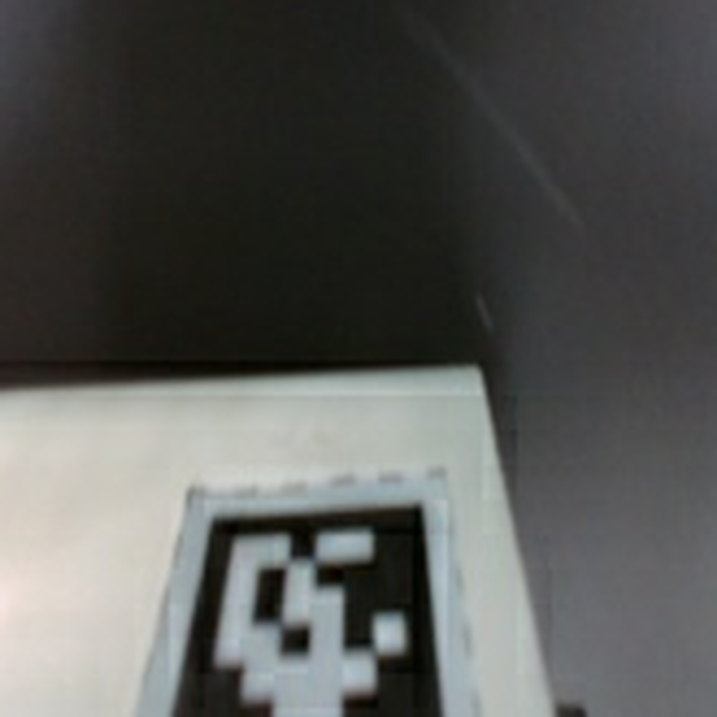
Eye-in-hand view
3D dist pixel x=145, y=36 to pixel x=458, y=110:
3.4cm
pixel x=458, y=110 depth from viewpoint:
7.8cm
pixel x=375, y=158 camera depth:
7.9cm
dist pixel x=93, y=219 to pixel x=375, y=158:
3.2cm
